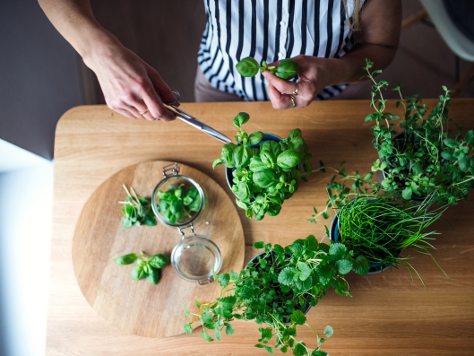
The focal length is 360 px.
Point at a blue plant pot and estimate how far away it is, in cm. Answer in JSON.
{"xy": [386, 172], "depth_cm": 59.3}
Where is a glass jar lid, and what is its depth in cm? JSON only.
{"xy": [196, 259], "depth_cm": 67.4}
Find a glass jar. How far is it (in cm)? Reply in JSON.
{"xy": [183, 218], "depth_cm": 66.5}
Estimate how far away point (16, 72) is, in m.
0.793
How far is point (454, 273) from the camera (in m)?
0.661
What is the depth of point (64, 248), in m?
0.684
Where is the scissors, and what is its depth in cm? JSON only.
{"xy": [194, 120], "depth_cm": 62.4}
